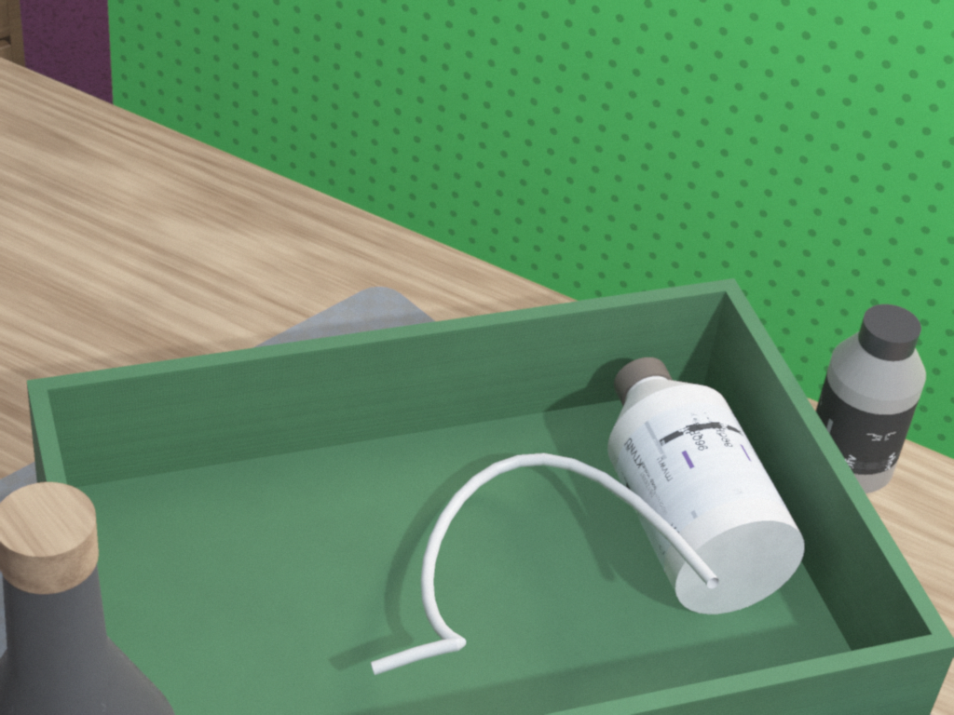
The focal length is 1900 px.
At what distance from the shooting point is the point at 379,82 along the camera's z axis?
1.439 metres

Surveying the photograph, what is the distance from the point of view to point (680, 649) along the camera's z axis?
3.074 ft

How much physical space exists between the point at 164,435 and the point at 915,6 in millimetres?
544

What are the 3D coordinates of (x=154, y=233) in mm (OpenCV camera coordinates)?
(-193, -75, 1140)

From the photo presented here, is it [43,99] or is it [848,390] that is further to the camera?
[43,99]

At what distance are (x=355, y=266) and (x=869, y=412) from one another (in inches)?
12.70

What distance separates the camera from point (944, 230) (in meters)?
1.266

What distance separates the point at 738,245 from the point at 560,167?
0.145m

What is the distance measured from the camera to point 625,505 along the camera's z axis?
1.005 metres

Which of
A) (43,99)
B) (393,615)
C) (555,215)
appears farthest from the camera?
(555,215)

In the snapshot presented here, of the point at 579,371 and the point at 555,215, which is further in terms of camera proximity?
the point at 555,215

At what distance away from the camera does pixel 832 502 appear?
0.942 m

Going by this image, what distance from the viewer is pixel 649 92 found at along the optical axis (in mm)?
1320

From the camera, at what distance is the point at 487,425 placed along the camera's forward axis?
1.040 metres

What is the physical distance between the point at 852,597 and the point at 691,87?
1.560 ft

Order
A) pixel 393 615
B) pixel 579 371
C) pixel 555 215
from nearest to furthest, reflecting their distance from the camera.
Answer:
pixel 393 615 < pixel 579 371 < pixel 555 215

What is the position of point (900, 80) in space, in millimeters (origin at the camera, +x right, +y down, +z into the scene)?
(271, -177, 1217)

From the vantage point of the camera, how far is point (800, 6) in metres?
1.221

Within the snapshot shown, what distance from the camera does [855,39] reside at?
3.989ft

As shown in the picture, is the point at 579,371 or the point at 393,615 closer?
the point at 393,615

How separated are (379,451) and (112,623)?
0.581 feet

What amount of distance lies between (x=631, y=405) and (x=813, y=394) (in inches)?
17.97

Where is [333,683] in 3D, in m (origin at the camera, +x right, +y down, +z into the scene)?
(-0.068, 0.155, 0.903)
